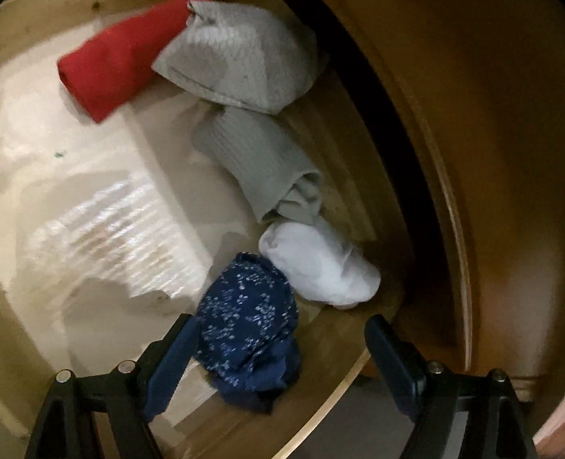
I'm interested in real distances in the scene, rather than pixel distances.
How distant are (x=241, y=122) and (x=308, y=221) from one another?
0.07 metres

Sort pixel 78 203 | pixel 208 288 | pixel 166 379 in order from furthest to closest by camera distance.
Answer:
pixel 208 288 → pixel 78 203 → pixel 166 379

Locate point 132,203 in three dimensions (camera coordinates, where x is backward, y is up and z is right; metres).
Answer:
(-0.119, 0.016, -0.084)

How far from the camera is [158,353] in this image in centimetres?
7.2

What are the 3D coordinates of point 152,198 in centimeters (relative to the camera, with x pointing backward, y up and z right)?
(-12.7, 1.9, -7.5)

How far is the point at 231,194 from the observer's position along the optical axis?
158 millimetres

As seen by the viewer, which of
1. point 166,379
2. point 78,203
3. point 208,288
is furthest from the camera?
point 208,288

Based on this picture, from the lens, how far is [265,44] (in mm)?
105

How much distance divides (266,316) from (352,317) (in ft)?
0.25

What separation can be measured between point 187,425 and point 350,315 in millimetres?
146

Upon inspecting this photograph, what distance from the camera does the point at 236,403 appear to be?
12.8 cm

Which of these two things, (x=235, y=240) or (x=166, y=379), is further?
(x=235, y=240)

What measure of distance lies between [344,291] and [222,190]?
0.10 m

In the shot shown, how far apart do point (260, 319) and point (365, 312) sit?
8.6 cm

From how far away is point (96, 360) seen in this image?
0.305ft

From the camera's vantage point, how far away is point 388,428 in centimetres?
18.1

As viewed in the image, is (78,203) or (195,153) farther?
(195,153)

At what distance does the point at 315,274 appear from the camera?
0.14 meters

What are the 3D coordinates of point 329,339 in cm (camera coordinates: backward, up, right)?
(-16.0, -7.8, 3.4)

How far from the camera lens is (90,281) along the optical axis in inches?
3.93

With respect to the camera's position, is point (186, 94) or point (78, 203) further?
point (186, 94)

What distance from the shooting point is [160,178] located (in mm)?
131

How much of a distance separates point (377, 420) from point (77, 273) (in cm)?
30.7
